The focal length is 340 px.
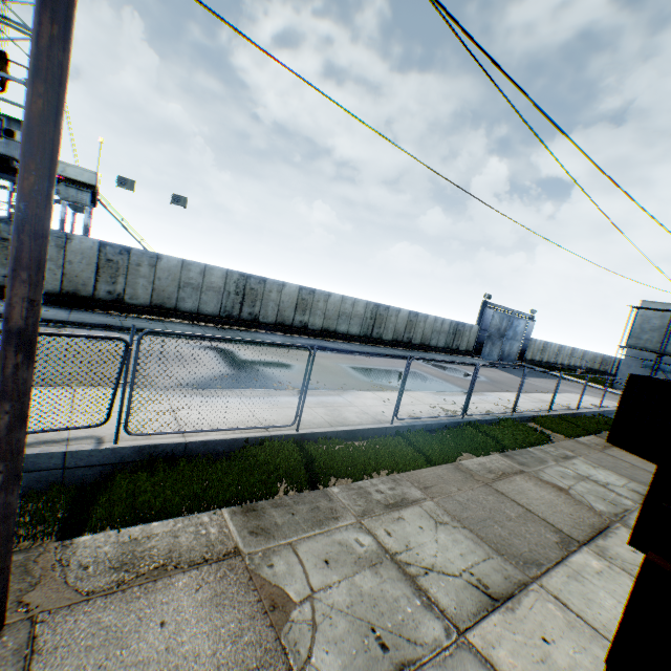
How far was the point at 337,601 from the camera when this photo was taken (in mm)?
3986

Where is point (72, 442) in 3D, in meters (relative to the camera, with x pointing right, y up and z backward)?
(-4.55, -1.86, -5.81)

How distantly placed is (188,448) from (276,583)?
3.57m

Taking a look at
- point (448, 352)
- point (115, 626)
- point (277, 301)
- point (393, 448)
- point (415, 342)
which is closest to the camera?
point (115, 626)

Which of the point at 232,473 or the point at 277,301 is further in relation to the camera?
the point at 277,301

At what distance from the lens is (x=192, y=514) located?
4910 millimetres

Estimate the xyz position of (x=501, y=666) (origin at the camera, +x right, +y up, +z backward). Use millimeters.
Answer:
(1816, -3614, -3666)

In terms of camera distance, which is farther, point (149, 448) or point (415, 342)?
point (415, 342)

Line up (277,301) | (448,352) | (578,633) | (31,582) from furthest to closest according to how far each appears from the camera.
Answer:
1. (448,352)
2. (277,301)
3. (578,633)
4. (31,582)

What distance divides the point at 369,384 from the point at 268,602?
11.8 m

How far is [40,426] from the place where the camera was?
5.63 metres

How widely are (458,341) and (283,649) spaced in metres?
33.5

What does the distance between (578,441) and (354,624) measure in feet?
43.1

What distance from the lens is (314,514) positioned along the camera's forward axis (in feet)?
17.8

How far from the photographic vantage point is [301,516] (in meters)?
5.30

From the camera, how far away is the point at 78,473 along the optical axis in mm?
5730

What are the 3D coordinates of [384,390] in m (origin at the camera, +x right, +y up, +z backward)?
(2.16, -2.43, -14.84)

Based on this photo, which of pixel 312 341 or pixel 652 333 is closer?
pixel 312 341

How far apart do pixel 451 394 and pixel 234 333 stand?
1188 cm

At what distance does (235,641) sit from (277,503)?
2170 mm

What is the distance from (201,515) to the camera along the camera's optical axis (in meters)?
4.84

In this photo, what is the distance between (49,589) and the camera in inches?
133

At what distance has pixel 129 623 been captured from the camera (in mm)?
3250
